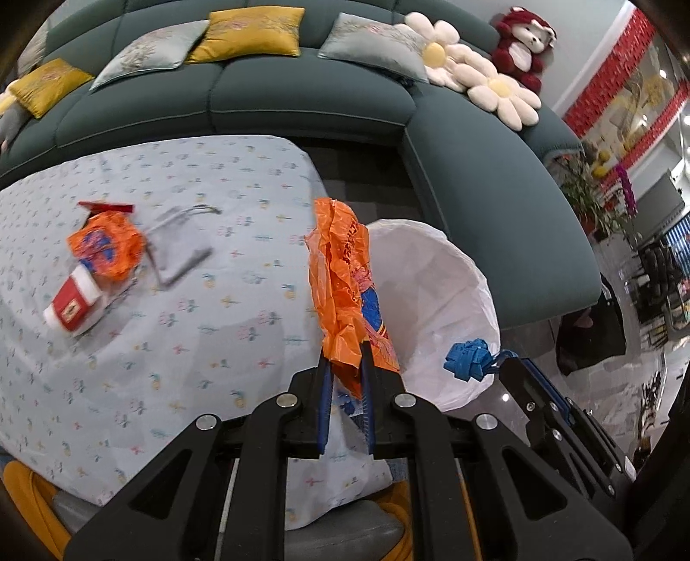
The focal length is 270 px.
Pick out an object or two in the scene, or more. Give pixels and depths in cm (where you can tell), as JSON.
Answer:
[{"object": "flower-print table", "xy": [193, 301], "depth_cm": 26.7}, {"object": "red scrap", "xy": [105, 206]}, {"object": "orange plastic bag", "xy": [346, 276], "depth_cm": 14.0}, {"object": "white-lined trash bin", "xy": [448, 301], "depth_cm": 41.8}, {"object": "grey pouch", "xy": [181, 245], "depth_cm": 28.5}]

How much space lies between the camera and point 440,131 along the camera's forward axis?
713 millimetres

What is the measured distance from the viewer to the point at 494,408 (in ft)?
2.534

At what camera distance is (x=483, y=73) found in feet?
3.026

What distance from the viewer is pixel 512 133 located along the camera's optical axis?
918mm

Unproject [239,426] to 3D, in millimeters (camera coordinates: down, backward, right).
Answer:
(47, -72, -35)

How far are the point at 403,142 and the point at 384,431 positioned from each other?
97.6cm

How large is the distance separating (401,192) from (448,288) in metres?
0.802

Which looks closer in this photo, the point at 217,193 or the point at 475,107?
the point at 217,193

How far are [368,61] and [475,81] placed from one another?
0.603m

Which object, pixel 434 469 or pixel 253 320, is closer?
pixel 434 469

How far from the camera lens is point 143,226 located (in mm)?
286

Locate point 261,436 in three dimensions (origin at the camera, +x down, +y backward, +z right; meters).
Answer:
(0.043, -0.061, -0.023)

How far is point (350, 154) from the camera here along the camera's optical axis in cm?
113.0

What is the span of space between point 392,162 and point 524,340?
1.030 m

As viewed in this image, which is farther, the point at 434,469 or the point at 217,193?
the point at 217,193

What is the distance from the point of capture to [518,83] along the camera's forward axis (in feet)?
3.323

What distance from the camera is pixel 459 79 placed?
0.948 m
